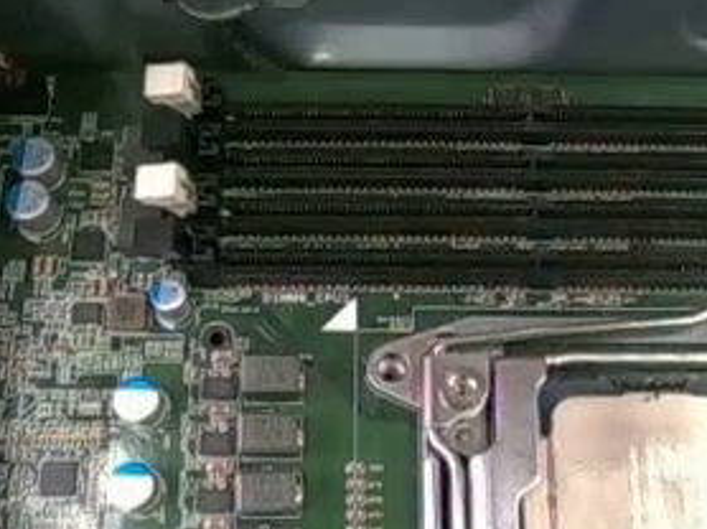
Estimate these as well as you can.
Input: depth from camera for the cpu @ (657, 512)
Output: 16.9 centimetres or so.
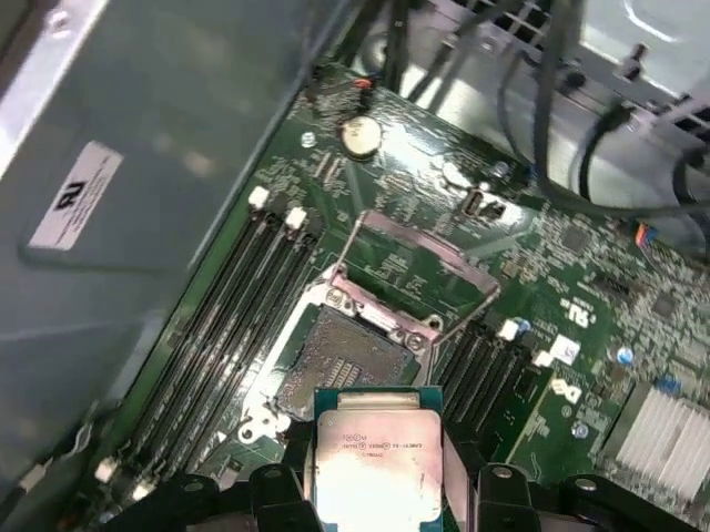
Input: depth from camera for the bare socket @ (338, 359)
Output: 22.1 centimetres or so.
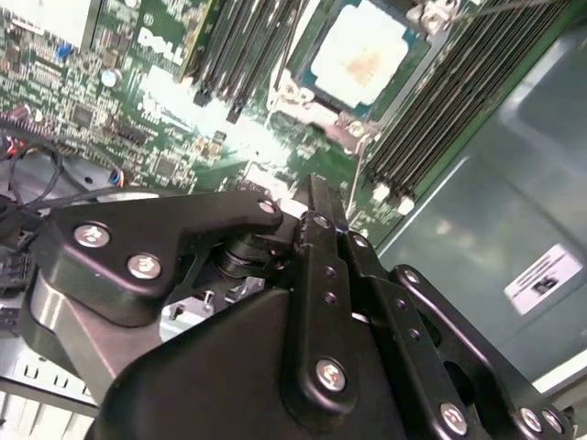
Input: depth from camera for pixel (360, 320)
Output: 9.6 centimetres or so.
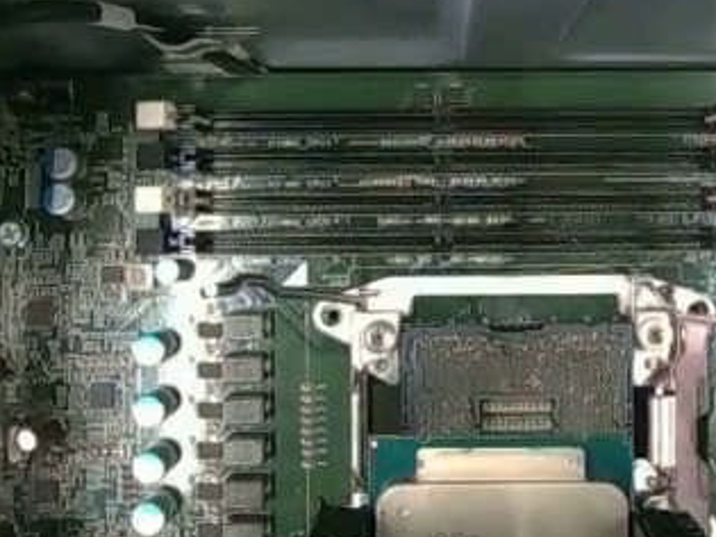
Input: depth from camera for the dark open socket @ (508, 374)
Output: 22.9 centimetres or so.
